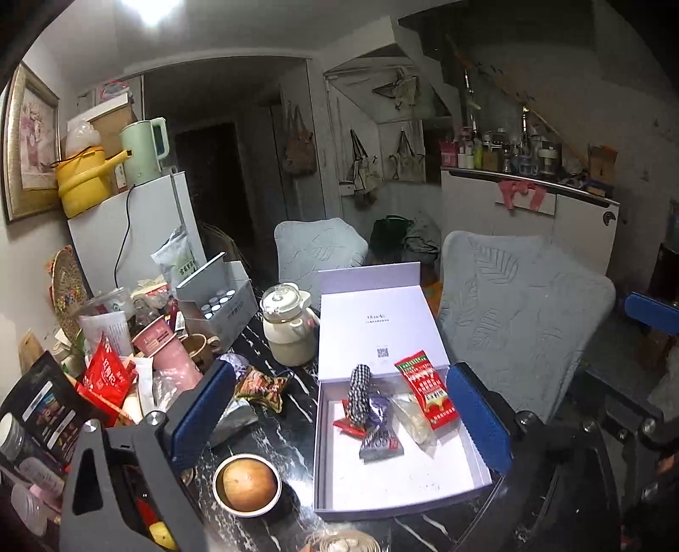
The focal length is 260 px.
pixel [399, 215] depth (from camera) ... 2.3 meters
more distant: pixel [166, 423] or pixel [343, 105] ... Pixel [343, 105]
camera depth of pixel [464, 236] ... 0.6 meters
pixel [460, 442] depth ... 0.3 meters
